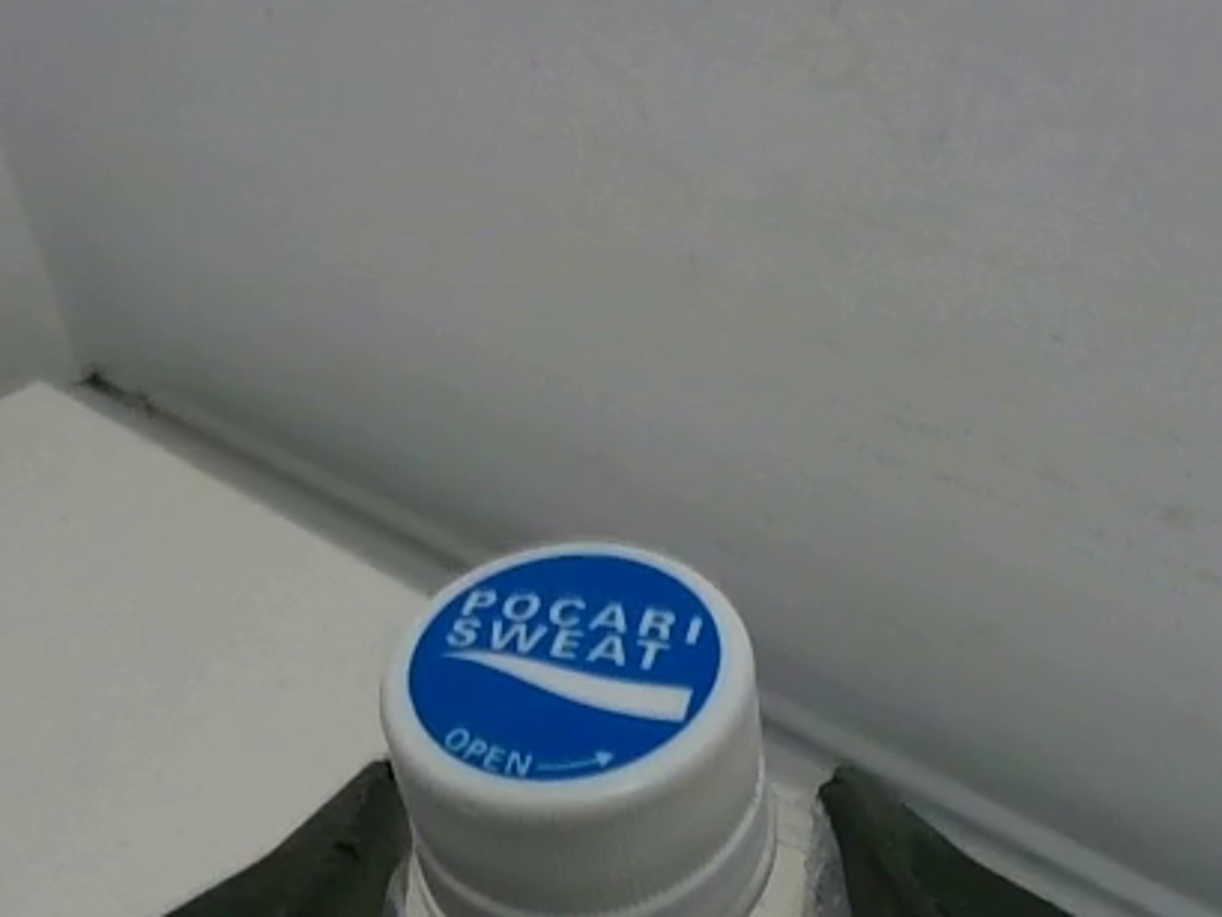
Range to the blue label? about 10.3 cm
Give me the width of the blue label, please. about 2.7 cm
